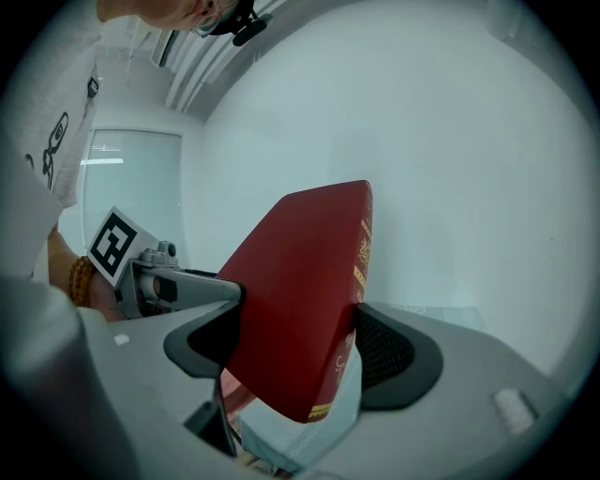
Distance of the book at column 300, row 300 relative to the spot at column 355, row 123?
710 mm

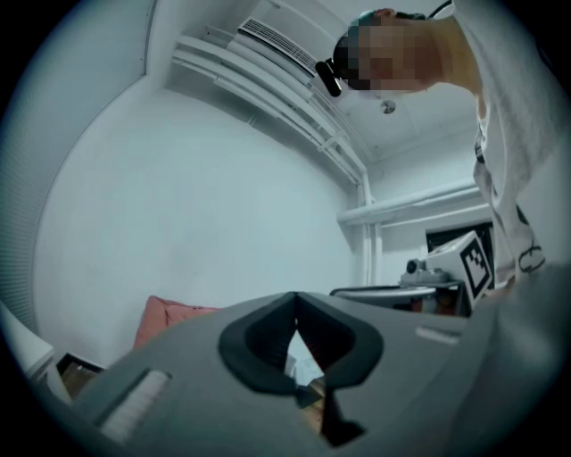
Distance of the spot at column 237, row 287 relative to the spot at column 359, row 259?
1937 mm

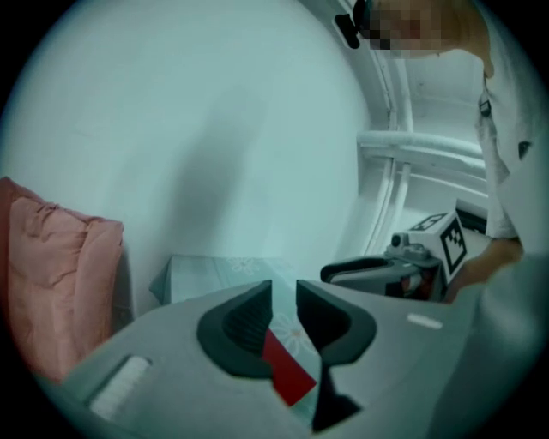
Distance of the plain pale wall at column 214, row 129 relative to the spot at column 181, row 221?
364 mm

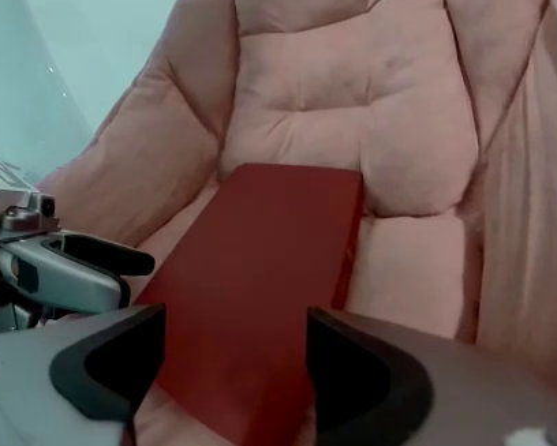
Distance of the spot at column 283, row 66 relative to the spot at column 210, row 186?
231 mm

